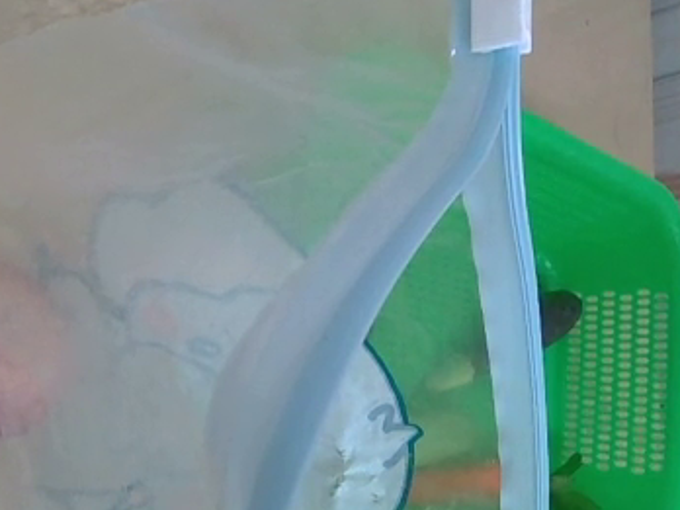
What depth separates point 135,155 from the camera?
371 millimetres

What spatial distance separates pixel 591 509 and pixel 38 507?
396mm

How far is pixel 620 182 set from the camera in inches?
21.20

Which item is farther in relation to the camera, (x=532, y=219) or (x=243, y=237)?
(x=532, y=219)

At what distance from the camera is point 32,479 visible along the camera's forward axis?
0.322 m

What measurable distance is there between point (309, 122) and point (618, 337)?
0.325m

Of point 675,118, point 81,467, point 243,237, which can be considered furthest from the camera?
point 675,118

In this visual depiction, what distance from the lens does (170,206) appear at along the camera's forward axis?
376mm

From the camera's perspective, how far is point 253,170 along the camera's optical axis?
399 millimetres

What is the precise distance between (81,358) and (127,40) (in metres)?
0.163

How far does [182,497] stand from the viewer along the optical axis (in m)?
0.368

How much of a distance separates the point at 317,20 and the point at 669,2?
56.3 cm

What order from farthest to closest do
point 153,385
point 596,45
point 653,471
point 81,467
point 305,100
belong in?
point 596,45 → point 653,471 → point 305,100 → point 153,385 → point 81,467

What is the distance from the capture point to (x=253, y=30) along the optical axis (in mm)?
434

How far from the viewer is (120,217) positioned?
1.182 feet

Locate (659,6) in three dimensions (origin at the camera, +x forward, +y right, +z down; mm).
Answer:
(872, 332, -258)

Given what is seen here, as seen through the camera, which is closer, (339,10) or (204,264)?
(204,264)

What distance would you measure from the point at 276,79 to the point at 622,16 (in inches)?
18.66

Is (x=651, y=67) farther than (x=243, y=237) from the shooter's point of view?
Yes

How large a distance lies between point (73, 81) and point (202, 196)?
8.3 cm

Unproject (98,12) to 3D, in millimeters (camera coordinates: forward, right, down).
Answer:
(382, -122, -121)

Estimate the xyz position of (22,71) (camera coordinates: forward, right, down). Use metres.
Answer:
(0.348, -0.148, -0.086)

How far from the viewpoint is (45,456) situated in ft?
1.073
